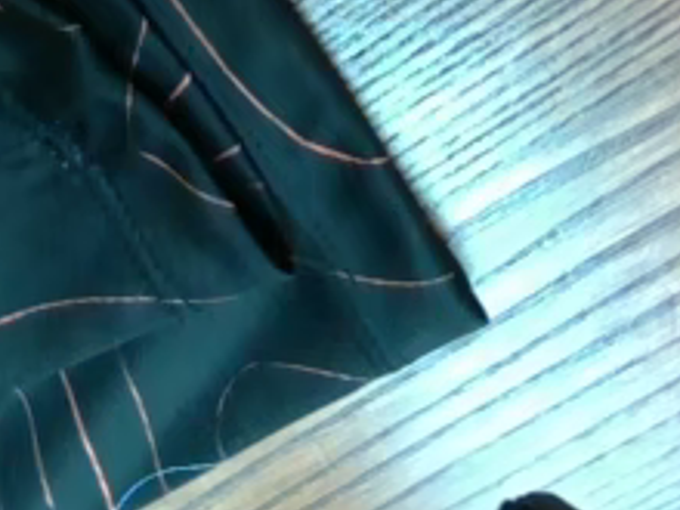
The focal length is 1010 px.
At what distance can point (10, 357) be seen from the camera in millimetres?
172

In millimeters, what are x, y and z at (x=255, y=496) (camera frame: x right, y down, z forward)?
(-19, 51, 217)

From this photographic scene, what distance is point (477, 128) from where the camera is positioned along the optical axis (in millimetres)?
171

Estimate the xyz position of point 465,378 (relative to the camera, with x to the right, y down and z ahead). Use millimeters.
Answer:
(24, 24, 207)

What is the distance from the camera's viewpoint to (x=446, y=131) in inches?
6.68

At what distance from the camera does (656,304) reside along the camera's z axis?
0.205 meters

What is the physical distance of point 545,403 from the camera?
21.6 cm

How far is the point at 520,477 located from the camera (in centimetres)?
23.0

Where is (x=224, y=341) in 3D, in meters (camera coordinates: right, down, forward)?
(-0.021, 0.015, 0.178)

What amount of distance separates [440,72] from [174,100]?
4.4 cm

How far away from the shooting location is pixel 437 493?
228 millimetres

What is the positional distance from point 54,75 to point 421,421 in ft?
0.363

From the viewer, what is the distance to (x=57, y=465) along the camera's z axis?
19.3 centimetres

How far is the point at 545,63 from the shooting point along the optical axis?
6.52 inches
